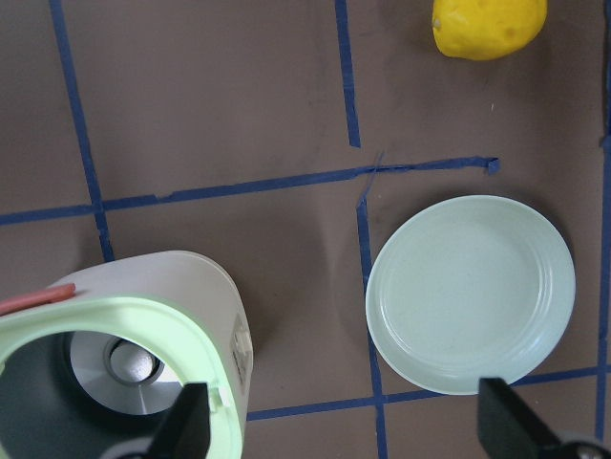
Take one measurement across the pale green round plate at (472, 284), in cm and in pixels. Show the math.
Actual size ≈ 20.1 cm
Edges: (369, 325), (572, 262)
Apparent size = √((572 - 369)² + (325 - 262)²) = 213 px
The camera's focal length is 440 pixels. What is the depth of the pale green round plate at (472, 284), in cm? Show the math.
Depth = focal length × actual size / apparent size = 440 × 20.1 / 213 = 41.5 cm
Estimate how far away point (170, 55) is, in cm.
38.5
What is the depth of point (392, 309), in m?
0.429
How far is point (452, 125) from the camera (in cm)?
40.6
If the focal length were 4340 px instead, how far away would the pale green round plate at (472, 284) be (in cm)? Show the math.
Depth = focal length × actual size / apparent size = 4340 × 20.1 / 213 = 409.5 cm
